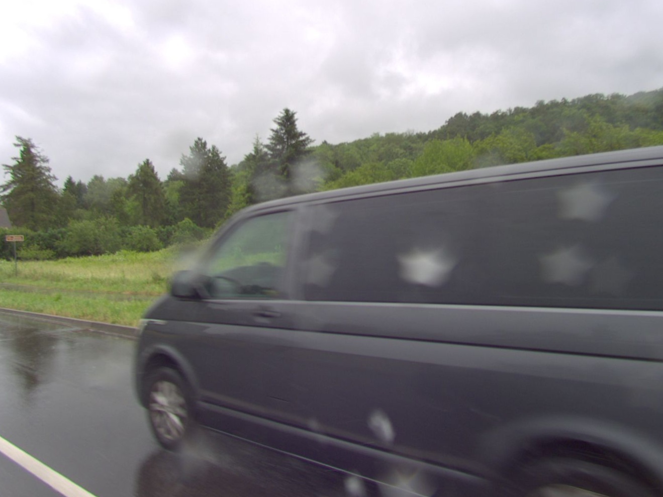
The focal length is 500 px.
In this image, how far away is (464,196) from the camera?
173 feet

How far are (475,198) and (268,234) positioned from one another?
24.2 metres

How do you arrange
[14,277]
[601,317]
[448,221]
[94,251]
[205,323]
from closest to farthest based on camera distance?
[601,317]
[205,323]
[14,277]
[448,221]
[94,251]

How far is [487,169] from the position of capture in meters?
51.8

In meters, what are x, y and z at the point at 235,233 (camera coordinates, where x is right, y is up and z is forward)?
(-12.95, 1.98, 66.83)

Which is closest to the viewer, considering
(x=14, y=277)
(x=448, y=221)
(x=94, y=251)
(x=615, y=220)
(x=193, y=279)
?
(x=193, y=279)

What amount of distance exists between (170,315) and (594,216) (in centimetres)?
5457

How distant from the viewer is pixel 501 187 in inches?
1968

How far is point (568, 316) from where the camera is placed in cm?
203

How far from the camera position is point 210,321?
9312 mm

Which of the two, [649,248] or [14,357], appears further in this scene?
[649,248]

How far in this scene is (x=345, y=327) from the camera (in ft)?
26.2

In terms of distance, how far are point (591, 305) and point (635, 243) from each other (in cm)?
4059

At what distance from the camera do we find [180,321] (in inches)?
355

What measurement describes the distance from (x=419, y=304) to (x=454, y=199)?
54447mm

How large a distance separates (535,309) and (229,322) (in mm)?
7550

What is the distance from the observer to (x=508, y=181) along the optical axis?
5056cm

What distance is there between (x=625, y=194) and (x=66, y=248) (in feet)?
213

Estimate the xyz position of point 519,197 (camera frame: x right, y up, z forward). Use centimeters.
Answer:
(1840, 482, 5002)

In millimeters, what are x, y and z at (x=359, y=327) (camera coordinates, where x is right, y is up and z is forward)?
(418, -1190, 7740)

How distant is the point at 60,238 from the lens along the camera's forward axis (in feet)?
232

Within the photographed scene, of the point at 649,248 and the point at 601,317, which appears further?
the point at 649,248

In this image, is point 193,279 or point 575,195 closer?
point 193,279
